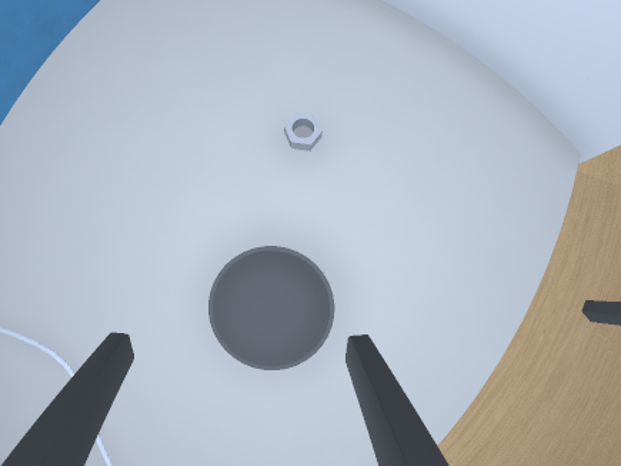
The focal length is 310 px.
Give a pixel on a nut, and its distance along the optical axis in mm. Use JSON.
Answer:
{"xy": [303, 122], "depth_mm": 236}

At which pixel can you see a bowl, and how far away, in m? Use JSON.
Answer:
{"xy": [271, 308], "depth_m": 0.222}

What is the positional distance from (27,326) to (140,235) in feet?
0.553

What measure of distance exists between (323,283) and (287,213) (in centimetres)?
6.1

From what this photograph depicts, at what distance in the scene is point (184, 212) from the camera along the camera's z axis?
0.231 meters

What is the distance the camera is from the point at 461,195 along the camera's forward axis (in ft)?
0.794

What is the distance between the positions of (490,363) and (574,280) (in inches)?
56.73

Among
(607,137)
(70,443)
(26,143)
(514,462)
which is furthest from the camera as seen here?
(514,462)

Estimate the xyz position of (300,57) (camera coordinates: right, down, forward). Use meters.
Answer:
(-0.005, -0.155, 0.251)

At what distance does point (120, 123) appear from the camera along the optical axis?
0.237 m

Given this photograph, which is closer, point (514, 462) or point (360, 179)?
point (360, 179)

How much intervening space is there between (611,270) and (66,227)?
6.860 feet

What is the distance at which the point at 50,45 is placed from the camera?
1.297 ft

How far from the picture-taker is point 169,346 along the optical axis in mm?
218

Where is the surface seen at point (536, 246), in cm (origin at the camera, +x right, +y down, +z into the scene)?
(21.0, 1.3, 24.1)

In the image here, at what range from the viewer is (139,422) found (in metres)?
0.208

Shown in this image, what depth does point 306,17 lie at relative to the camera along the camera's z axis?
0.257 m

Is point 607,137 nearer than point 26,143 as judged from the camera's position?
Yes

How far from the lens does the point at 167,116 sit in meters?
0.240
